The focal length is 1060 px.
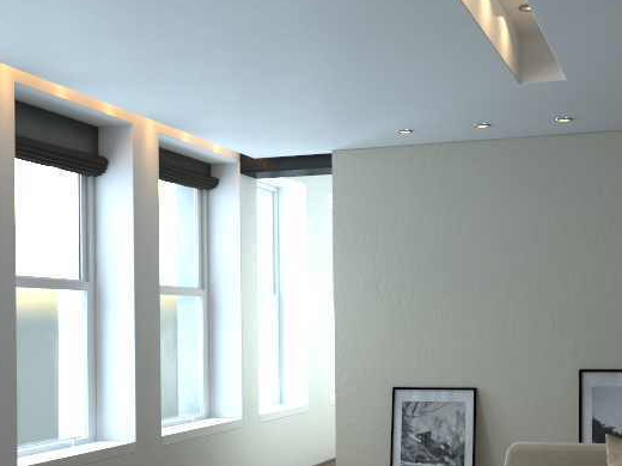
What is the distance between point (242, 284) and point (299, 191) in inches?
80.6

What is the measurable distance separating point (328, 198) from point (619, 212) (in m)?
4.82

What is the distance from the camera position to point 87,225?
785cm

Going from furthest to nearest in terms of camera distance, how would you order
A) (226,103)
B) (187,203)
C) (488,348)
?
(187,203) → (488,348) → (226,103)

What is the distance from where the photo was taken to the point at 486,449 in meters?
8.45

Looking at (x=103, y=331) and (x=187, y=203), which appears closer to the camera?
(x=103, y=331)

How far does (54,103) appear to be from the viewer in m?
7.10

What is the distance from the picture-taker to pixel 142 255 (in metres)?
7.88

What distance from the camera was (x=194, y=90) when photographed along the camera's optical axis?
676 centimetres

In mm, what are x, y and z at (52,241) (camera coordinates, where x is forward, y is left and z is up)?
(7428, 1806, -66)

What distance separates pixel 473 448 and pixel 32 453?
11.3 ft

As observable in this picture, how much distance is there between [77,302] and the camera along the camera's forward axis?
7.62m

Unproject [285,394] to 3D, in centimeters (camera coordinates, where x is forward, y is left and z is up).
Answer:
(1125, 27, -173)

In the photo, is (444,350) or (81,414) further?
(444,350)

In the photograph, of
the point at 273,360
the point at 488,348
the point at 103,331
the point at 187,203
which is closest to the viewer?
the point at 103,331

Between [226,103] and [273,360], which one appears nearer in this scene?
[226,103]

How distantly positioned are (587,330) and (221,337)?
3.28 m

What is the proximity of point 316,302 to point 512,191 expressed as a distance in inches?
138

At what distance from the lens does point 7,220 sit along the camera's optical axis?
634 centimetres

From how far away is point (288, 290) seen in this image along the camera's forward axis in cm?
1132

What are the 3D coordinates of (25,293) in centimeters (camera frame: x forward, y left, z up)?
(704, 189, -40)

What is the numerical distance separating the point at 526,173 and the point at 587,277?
96 centimetres

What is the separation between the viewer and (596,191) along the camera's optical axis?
8333 mm
